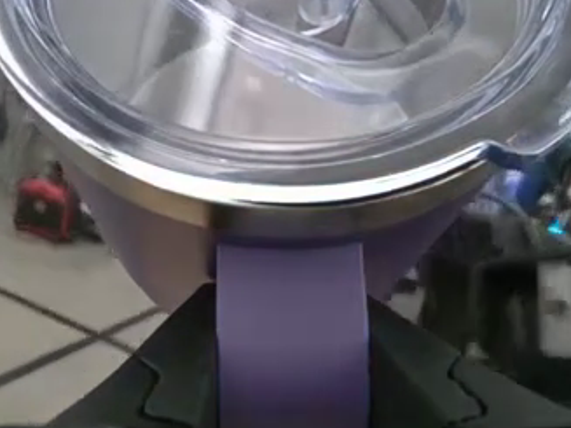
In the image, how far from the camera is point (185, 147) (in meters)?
0.079

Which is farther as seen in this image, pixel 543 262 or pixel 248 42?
pixel 543 262

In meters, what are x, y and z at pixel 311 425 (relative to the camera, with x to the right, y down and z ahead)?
(0.004, 0.030, 0.081)

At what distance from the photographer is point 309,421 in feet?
0.266

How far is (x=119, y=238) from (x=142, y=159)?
0.029m

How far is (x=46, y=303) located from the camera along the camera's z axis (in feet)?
10.603

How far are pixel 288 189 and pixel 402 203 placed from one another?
0.017 metres

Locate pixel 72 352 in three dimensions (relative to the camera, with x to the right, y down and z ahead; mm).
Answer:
(-1091, 707, 2790)

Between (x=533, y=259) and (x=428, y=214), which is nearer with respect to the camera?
(x=428, y=214)

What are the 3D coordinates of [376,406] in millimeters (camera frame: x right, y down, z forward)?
(13, 27, 82)

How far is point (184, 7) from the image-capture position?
9.6 centimetres

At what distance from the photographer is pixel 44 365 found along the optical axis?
259.0cm

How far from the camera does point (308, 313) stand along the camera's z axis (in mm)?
83

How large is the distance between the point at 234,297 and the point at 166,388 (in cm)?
2.0

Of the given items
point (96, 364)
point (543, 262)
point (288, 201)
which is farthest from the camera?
point (96, 364)

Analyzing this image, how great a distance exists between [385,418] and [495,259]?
0.148 m

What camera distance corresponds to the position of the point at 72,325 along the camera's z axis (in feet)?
10.036

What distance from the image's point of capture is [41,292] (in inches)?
131.67

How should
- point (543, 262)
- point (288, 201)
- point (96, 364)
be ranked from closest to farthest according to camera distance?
point (288, 201)
point (543, 262)
point (96, 364)

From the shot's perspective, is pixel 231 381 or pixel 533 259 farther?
pixel 533 259

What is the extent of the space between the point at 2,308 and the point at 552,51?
342.2 centimetres

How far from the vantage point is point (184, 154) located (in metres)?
0.078
